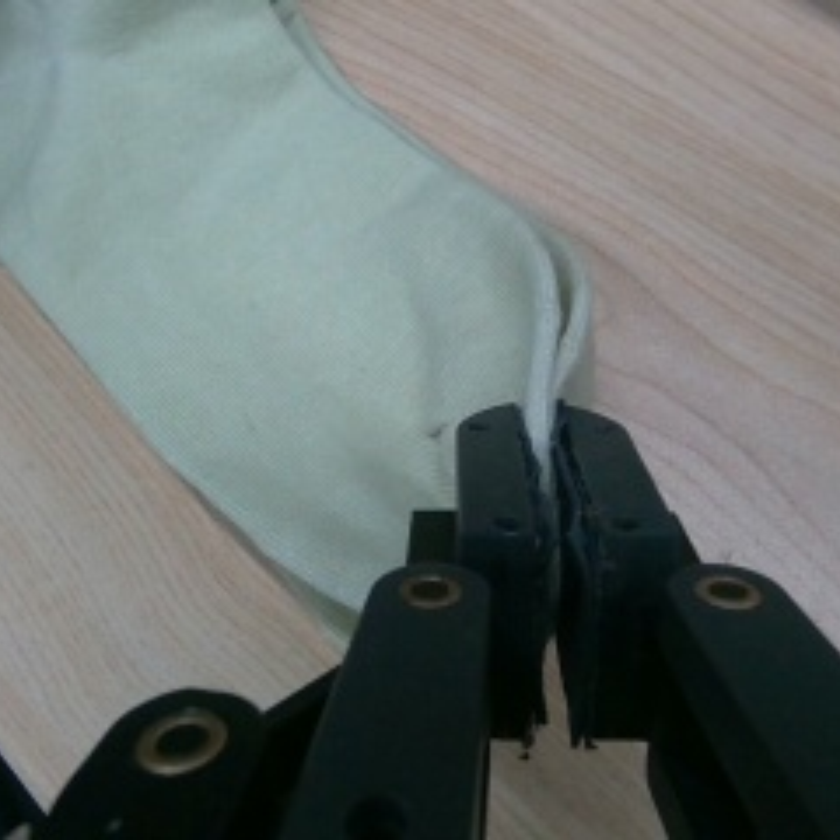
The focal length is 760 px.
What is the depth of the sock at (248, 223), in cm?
15.4
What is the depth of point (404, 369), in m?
0.129
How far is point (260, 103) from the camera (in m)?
0.162
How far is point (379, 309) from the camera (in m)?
0.136
